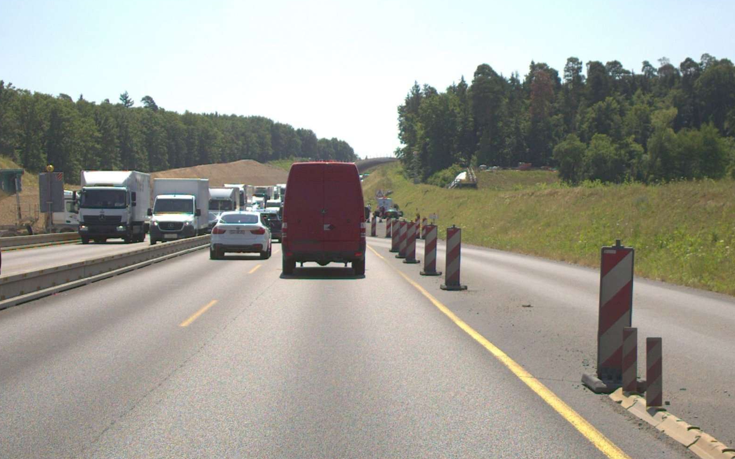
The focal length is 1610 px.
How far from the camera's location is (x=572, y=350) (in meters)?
17.9

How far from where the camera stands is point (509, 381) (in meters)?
14.5

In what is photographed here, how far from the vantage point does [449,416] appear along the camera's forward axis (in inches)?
474

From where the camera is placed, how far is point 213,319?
2233 cm

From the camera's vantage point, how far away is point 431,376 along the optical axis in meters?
14.9

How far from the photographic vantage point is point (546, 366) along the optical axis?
15.9 meters

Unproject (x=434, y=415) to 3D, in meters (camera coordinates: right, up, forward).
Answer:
(0.50, -1.38, 12.03)

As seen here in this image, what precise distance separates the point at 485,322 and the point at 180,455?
39.6 ft

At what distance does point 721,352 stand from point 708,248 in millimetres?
32369

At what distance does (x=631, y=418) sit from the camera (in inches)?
474

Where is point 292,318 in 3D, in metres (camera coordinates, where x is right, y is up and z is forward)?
(-1.06, -1.24, 22.65)

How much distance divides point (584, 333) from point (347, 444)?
32.4 ft

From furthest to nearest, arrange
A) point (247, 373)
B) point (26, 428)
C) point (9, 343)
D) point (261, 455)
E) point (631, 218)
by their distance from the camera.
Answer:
1. point (631, 218)
2. point (9, 343)
3. point (247, 373)
4. point (26, 428)
5. point (261, 455)

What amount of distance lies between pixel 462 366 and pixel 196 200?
57.9 m

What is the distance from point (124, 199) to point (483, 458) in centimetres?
6550

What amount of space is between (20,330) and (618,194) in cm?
6147

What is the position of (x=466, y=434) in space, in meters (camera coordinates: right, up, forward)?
(0.68, -1.40, 11.08)

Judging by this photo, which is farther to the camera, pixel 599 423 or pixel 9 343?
pixel 9 343

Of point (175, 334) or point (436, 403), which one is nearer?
point (436, 403)

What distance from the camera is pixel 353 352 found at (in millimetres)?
17340

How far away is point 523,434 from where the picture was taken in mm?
11153

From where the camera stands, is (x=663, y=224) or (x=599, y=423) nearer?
(x=599, y=423)

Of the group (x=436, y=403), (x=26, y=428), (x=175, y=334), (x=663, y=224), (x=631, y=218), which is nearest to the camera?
(x=26, y=428)
